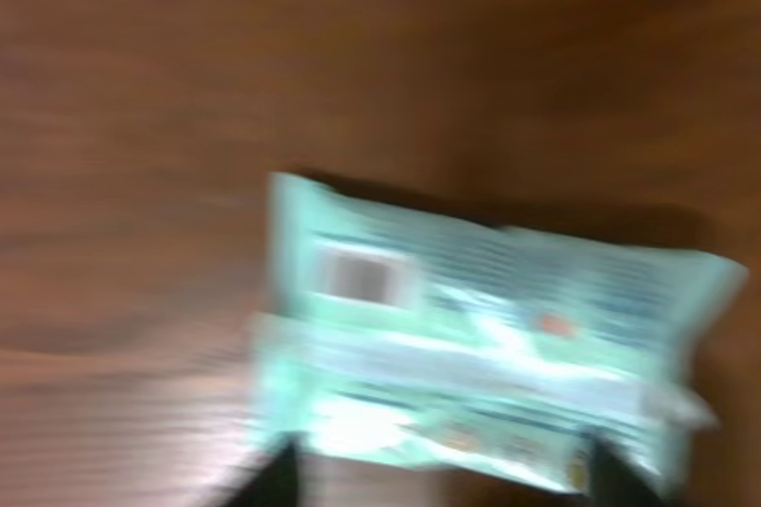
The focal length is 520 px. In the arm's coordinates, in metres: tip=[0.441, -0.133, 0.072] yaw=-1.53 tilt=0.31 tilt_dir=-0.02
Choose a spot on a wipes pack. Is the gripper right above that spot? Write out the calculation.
Wipes pack: pixel (470, 342)
Going straight down, the gripper lands at: (432, 383)
Gap right in the picture ≈ 0.011 m
Gap up in the picture ≈ 0.013 m
Picture right, in the arm's axes = (cos(yaw), sin(yaw)) = (cos(-1.53), sin(-1.53)) = (0.041, -0.999)
Picture up, in the arm's axes = (-sin(yaw), cos(yaw)) = (0.999, 0.041)
Move = gap right · picture right + gap up · picture up = 0.011 · (0.041, -0.999) + 0.013 · (0.999, 0.041) = (0.013, -0.010) m
Goal = tip + move = (0.441, -0.133) + (0.013, -0.010) = (0.454, -0.143) m
Distance to move = √(0.013² + (-0.010)²) = 0.016 m
Lined up (within 0.02 m)? 0.016 < 0.02, so yes
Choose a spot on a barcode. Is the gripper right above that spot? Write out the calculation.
Barcode: pixel (367, 277)
Going straight down, the gripper lands at: (432, 383)
Gap right in the picture ≈ -0.019 m
Gap up in the picture ≈ 0.030 m
Picture right, in the arm's axes = (cos(yaw), sin(yaw)) = (cos(-1.53), sin(-1.53)) = (0.041, -0.999)
Picture up, in the arm's axes = (-sin(yaw), cos(yaw)) = (0.999, 0.041)
Move = gap right · picture right + gap up · picture up = -0.019 · (0.041, -0.999) + 0.030 · (0.999, 0.041) = (0.029, 0.020) m
Goal = tip + move = (0.441, -0.133) + (0.029, 0.020) = (0.470, -0.113) m
Distance to move = √(0.029² + 0.020²) = 0.035 m
Lined up (within 0.02 m)? 0.035 ≥ 0.02, so no
